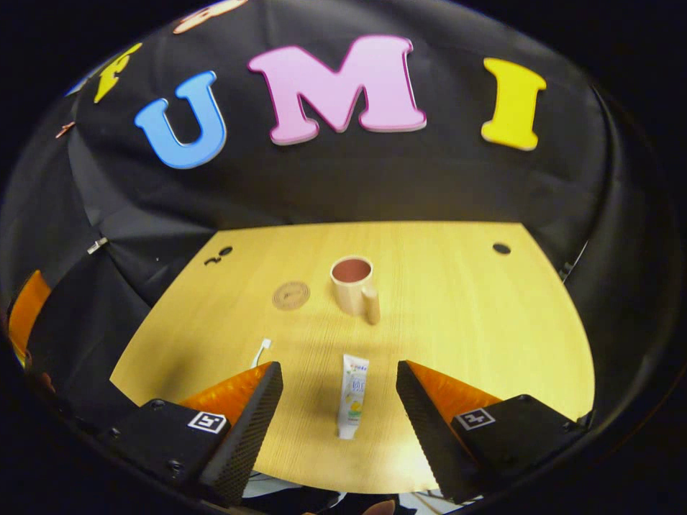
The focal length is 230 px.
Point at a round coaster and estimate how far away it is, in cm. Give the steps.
Pixel: (291, 295)
Endpoints: (272, 301), (308, 290)
Size in pixels = √((308 − 272)² + (301 − 290)²) = 38 px
Actual size ≈ 8.9 cm
Depth = focal length × actual size ÷ size in pixels = 230 × 8.9 ÷ 38 = 53.9 cm
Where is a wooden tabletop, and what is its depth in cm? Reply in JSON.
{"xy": [464, 335], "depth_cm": 34.9}
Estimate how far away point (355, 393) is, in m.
0.312
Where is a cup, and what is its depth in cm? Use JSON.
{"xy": [352, 283], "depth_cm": 39.0}
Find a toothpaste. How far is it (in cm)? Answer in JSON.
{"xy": [352, 396], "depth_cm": 30.6}
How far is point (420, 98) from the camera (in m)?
0.359
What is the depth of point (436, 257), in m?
0.526
